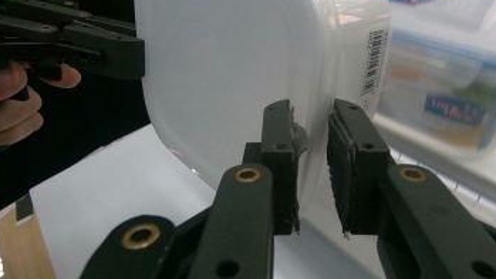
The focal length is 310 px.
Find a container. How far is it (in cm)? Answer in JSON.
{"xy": [262, 24], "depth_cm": 11.7}
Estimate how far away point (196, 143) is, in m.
0.178
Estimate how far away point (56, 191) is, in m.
0.464
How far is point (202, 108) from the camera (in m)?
0.168
